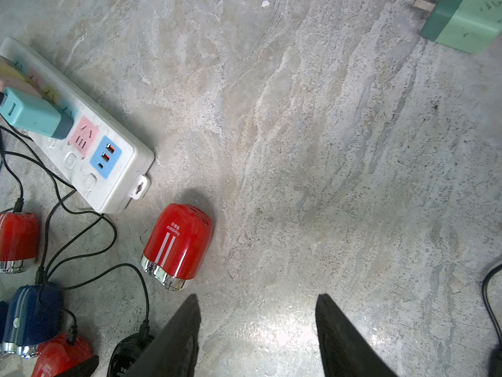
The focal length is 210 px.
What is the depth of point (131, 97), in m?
0.265
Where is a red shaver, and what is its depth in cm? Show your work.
Location: (180, 237)
Edge pixels: (151, 234), (202, 257)
Size in the image = sqrt((202 - 151)^2 + (257 - 234)^2) = 56 px
Real size: about 5.3 cm
Distance = focal length * real size / size in the image = 210 * 5.3 / 56 = 19.9 cm
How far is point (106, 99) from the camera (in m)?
0.276
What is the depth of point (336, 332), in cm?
7.1
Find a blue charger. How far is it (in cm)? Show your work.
Location: (28, 112)
Edge pixels: (29, 130), (40, 98)
Size in the image = sqrt((40 - 29)^2 + (130 - 98)^2) = 34 px
Real size: about 3.6 cm
Distance = focal length * real size / size in the image = 210 * 3.6 / 34 = 22.2 cm
